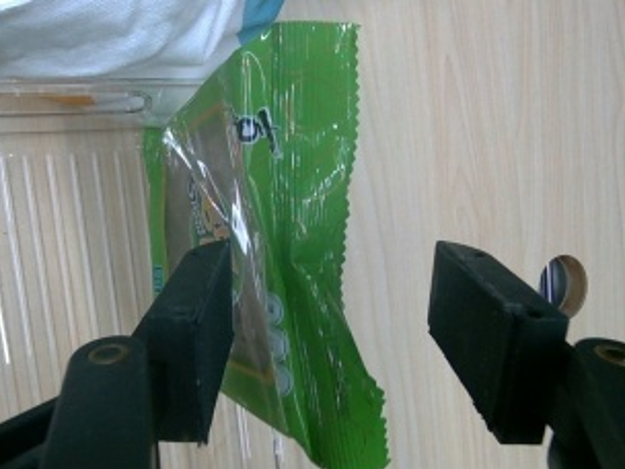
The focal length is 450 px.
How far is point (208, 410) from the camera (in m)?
0.076
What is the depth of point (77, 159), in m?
0.222
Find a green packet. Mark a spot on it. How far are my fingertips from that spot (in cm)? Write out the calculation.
Where the fingertips would meet: at (328, 272), depth ≈ 11.2 cm
Green packet: at (249, 157), depth ≈ 11.4 cm
Ahead = object depth - fingertip depth = 11.4 - 11.2 = 0.2 cm
Right of the fingertips ≈ -2.0 cm
Down from the fingertips ≈ -2.9 cm
Distance = √(ahead² + right² + down²) = √(0.2² + (-2.0)² + (-2.9)²) = 3.5 cm
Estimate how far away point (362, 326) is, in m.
0.277
